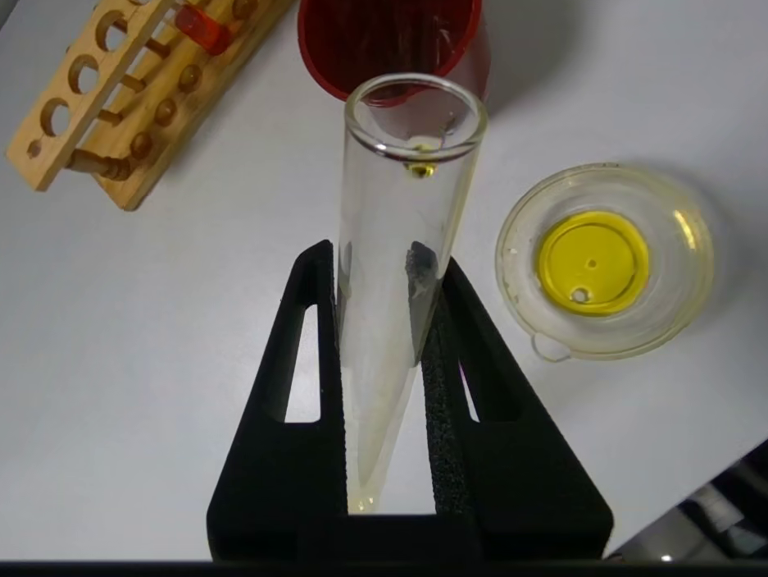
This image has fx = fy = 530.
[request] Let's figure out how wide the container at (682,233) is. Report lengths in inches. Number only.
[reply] 4.0
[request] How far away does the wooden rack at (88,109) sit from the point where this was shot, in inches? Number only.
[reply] 11.4
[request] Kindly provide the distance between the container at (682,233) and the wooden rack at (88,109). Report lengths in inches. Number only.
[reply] 12.4
